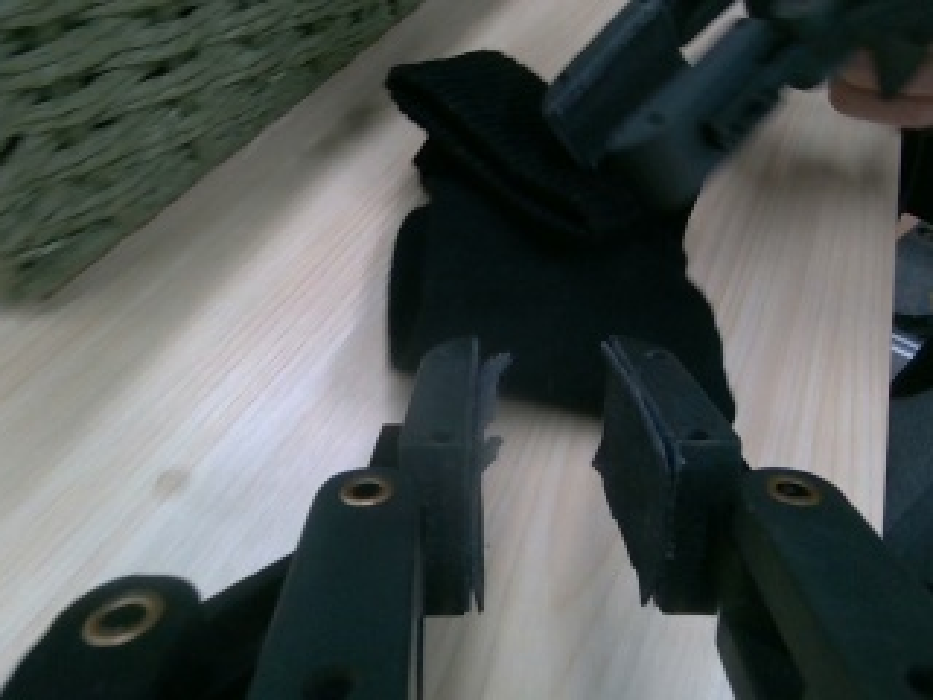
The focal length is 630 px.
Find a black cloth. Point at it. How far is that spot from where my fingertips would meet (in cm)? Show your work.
Where the fingertips would meet: pixel (538, 392), depth ≈ 11.4 cm
Black cloth: pixel (537, 269), depth ≈ 16.5 cm
Ahead = object depth - fingertip depth = 16.5 - 11.4 = 5.1 cm
Right of the fingertips ≈ 0.4 cm
Down from the fingertips ≈ -2.8 cm
Distance = √(ahead² + right² + down²) = √(5.1² + 0.4² + (-2.8)²) = 5.8 cm
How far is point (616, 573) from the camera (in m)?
0.138
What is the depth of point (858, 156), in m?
0.262
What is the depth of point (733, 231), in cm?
21.4
